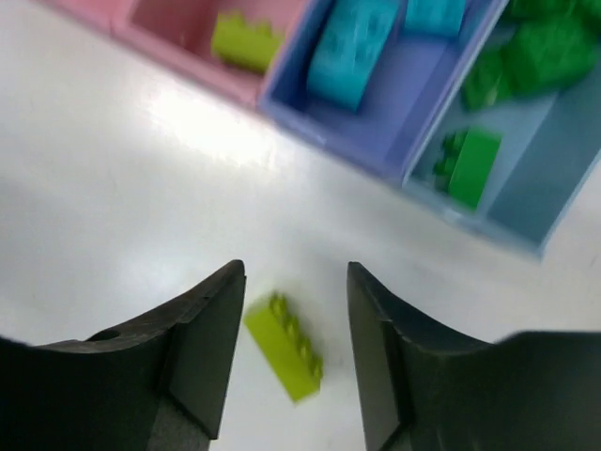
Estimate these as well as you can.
> As pictured, are the gripper fingers to the right or the left of the narrow pink bin at (172, 30)?
[A] left [B] right
B
> What horizontal direction, left or right, takes the narrow pink bin at (172, 30) to the lime green brick at (291, 356) in this picture?
[A] left [B] right
B
> On the screen, to get to the narrow pink bin at (172, 30), which vertical direction does the lime green brick at (291, 356) need to take?
[A] up [B] down
A
